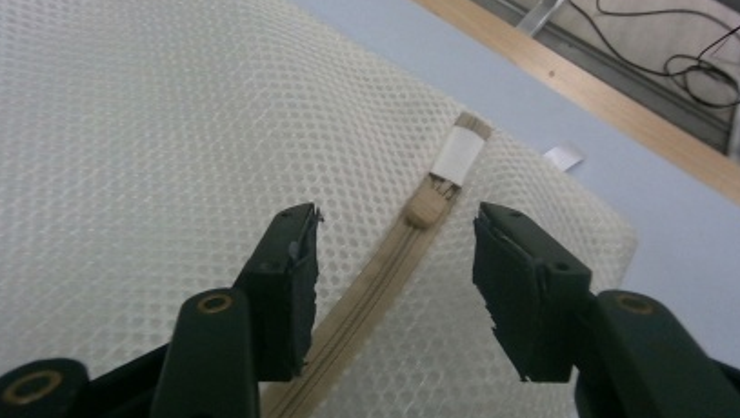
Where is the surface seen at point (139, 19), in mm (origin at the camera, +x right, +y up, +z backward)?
(-86, 70, -144)

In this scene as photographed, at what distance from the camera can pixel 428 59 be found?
181 mm

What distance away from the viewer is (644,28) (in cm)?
160.2

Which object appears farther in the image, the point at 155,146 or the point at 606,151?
the point at 606,151

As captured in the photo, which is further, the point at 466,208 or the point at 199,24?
the point at 199,24

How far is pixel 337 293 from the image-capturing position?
97 millimetres

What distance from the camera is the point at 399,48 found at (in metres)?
0.179

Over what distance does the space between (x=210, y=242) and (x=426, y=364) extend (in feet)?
0.200

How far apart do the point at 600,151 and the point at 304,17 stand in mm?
143

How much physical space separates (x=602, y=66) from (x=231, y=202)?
1.663 metres

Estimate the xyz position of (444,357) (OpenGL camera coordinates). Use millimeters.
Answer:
(18, -36, -95)

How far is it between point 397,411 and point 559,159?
0.125 metres

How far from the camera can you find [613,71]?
142.7cm

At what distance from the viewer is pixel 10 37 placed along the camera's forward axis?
0.127 m

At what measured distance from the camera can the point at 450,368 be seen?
94mm

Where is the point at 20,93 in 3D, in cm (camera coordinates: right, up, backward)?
(-10.9, 3.6, -12.1)

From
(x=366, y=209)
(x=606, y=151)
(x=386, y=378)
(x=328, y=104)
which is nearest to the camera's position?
(x=386, y=378)

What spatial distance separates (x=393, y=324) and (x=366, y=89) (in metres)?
0.096

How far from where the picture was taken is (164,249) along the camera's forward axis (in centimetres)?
9.6

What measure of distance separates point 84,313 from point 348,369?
0.225ft

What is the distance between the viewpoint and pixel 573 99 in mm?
226

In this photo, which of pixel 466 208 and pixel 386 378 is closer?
pixel 386 378

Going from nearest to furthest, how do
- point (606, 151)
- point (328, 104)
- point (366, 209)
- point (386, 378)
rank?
point (386, 378) < point (366, 209) < point (328, 104) < point (606, 151)
